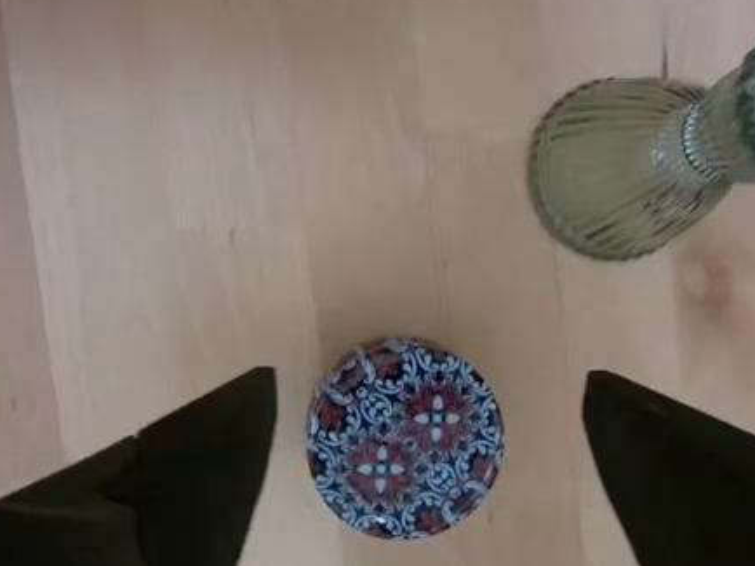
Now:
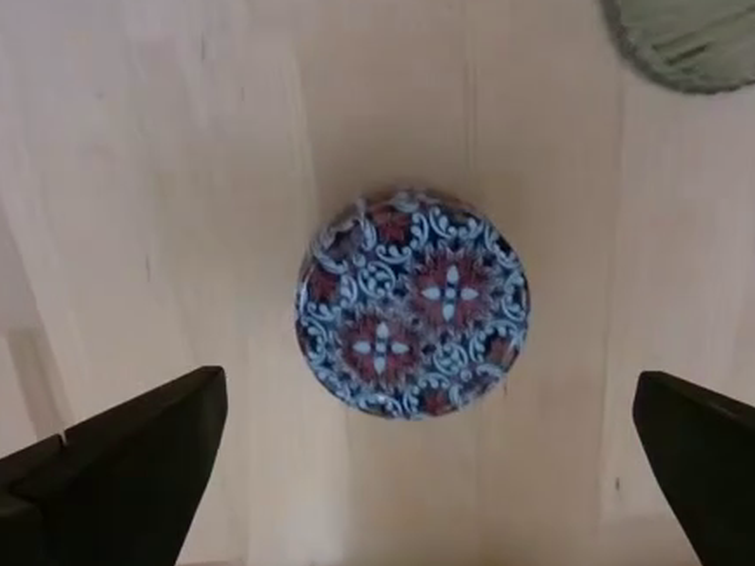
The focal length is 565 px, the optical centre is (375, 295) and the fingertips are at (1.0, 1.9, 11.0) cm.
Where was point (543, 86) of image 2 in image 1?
[496, 258]
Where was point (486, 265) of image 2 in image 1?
[464, 393]
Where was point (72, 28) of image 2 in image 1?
[130, 223]
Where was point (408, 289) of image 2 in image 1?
[402, 416]
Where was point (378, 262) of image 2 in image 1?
[377, 393]
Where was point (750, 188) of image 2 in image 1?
[667, 332]
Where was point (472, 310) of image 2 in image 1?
[456, 433]
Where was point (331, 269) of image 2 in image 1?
[338, 400]
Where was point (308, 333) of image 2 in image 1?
[319, 458]
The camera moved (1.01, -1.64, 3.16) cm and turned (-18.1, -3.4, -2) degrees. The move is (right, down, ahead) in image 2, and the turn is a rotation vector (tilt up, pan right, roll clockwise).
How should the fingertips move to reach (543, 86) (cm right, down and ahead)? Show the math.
In image 1: (496, 258)
Lens distortion: small
Without the rotation = (496, 258) rotated by (18.1, 3.4, 2) degrees = (547, 72)
Disparity in y = 72 − 86 = -14 px
Pixels from centre = 72 − 295 = -223 px
Depth = (focal length × move down − pixels from centre × move ahead) ÷ disparity = (565 × (-1.64) − (-223) × 3.16) ÷ (-14) = (-926.6 − (-704.68)) ÷ (-14) = -221.92 ÷ (-14) = 15.9 cm
Right of the camera = (x − centre x) × depth ÷ focal length = (543 − 375) × 15.9 ÷ 565 = 4.7 cm
Down from the camera = (y − centre y) × depth ÷ focal length = (86 − 295) × 15.9 ÷ 565 = -5.9 cm
Offset = (right, down, depth) − fingertips = (4.7, -5.9, 15.9) − (1.0, 1.9, 11.0) = (3.7, -7.8, 4.9) cm
Between the fingers? no
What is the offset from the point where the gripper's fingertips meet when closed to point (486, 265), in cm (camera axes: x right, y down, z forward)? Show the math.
In image 1: (464, 393)
Lens distortion: small
Without the rotation = (464, 393) rotated by (18.1, 3.4, 2) degrees = (498, 217)
Disparity in y = 217 − 265 = -48 px
Pixels from centre = 217 − 295 = -78 px
Depth = (focal length × move down − pixels from centre × move ahead) ÷ disparity = (565 × (-1.64) − (-78) × 3.16) ÷ (-48) = (-926.6 − (-246.48)) ÷ (-48) = -680.12 ÷ (-48) = 14.2 cm
Right of the camera = (x − centre x) × depth ÷ focal length = (486 − 375) × 14.2 ÷ 565 = 2.8 cm
Down from the camera = (y − centre y) × depth ÷ focal length = (265 − 295) × 14.2 ÷ 565 = -0.8 cm
Offset = (right, down, depth) − fingertips = (2.8, -0.8, 14.2) − (1.0, 1.9, 11.0) = (1.8, -2.7, 3.2) cm
Between the fingers? no
